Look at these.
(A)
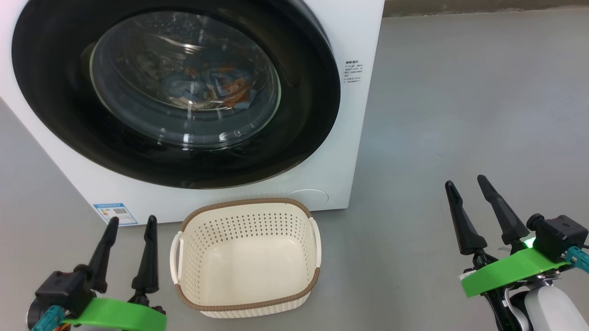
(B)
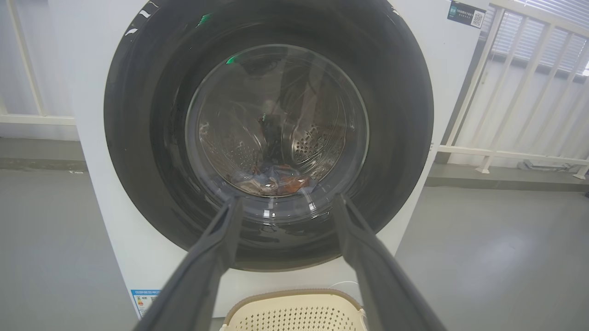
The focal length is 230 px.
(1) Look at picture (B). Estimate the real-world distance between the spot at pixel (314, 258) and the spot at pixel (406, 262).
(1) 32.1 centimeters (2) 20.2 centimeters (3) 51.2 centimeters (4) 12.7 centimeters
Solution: 3
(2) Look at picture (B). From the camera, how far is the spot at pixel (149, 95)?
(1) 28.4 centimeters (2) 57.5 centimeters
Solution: 1
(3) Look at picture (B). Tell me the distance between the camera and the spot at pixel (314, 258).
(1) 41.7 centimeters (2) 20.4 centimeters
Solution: 1
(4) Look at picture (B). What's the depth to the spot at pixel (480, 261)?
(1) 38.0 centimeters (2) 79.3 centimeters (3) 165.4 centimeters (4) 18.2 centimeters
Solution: 2
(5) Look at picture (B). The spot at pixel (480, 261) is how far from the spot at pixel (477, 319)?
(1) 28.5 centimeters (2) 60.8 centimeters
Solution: 1
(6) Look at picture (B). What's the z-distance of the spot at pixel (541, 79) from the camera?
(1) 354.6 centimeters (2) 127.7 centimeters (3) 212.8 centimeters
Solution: 2
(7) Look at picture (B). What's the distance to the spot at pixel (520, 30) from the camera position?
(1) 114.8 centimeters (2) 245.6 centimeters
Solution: 1
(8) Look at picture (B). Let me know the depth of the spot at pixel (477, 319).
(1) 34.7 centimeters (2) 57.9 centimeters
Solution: 2
